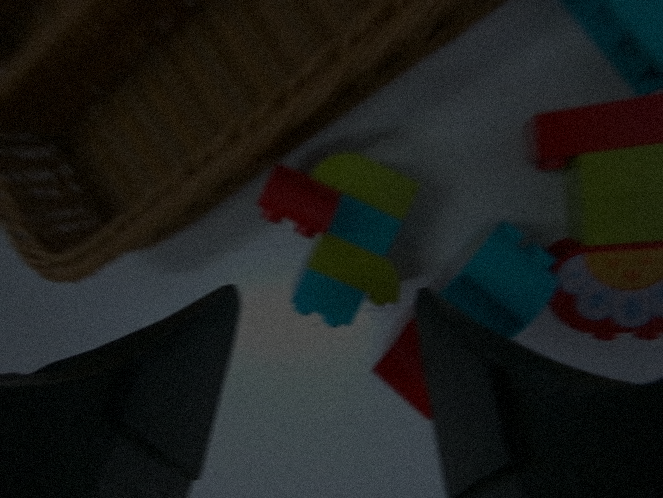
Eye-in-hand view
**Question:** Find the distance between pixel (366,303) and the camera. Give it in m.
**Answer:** 0.235 metres

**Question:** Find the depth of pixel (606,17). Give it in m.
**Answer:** 0.164 metres

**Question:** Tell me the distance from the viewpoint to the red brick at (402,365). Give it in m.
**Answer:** 0.179 metres

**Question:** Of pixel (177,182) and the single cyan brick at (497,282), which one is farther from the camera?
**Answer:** pixel (177,182)

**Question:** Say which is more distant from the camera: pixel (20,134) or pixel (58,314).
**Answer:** pixel (58,314)

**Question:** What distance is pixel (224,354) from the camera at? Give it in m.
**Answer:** 0.134 metres

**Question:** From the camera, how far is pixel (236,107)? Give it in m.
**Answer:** 0.232 metres

